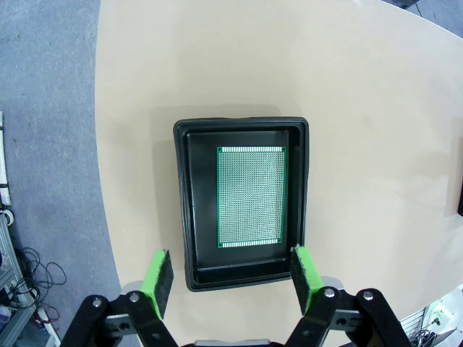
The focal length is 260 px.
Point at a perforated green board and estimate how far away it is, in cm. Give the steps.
Location: (251, 173)
Edge pixels: (218, 197), (284, 197)
Size in the image = 284 - 218 = 66 px
Physical size ≈ 7.9 cm
Distance = focal length * physical size / size in the image = 260 * 7.9 / 66 = 31.1 cm
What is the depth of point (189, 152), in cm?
27.4
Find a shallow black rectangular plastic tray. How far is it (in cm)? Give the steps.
Location: (213, 267)
Edge pixels: (182, 206), (306, 196)
Size in the image = sqrt((306 - 182)^2 + (206 - 196)^2) = 124 px
Physical size ≈ 13.3 cm
Distance = focal length * physical size / size in the image = 260 * 13.3 / 124 = 27.9 cm
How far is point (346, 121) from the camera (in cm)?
30.2
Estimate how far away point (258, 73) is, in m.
0.273
